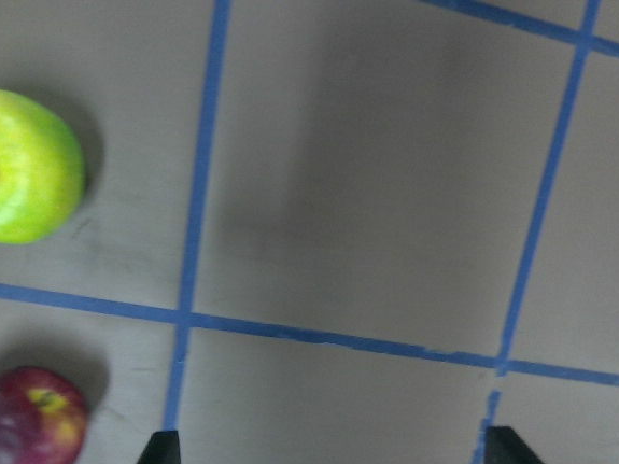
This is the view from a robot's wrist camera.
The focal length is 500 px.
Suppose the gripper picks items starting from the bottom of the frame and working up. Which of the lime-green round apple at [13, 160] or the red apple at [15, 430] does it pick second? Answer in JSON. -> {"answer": "the lime-green round apple"}
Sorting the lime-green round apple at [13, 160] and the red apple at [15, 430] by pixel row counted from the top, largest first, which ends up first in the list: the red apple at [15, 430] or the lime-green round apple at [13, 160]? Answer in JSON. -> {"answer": "the red apple"}
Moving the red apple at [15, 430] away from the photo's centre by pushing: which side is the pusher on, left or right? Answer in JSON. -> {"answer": "right"}
